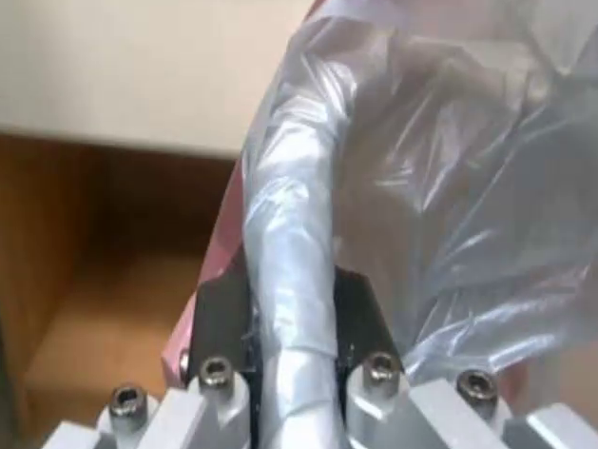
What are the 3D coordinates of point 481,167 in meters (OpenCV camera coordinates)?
(0.057, -0.013, 0.155)

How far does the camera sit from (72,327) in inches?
20.08

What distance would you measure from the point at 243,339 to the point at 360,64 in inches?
2.67

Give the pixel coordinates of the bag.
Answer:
(508,171)

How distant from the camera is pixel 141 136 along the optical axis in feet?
1.168

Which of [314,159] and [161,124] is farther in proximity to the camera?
[161,124]

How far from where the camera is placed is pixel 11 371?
1.432 ft

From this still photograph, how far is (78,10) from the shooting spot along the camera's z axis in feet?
1.031

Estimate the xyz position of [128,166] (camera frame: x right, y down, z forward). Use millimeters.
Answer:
(-255, -64, 668)

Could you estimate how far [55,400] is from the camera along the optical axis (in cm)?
46.4

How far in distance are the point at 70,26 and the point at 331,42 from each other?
262mm

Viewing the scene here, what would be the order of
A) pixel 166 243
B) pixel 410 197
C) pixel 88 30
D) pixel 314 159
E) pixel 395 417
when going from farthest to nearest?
pixel 166 243 > pixel 88 30 > pixel 410 197 > pixel 314 159 > pixel 395 417

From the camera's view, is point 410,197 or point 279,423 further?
point 410,197

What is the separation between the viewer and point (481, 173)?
15.6 centimetres

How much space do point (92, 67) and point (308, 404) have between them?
30.5cm

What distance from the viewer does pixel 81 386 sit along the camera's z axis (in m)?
0.464

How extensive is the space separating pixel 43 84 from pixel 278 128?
28.7 centimetres

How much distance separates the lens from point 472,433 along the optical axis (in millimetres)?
79
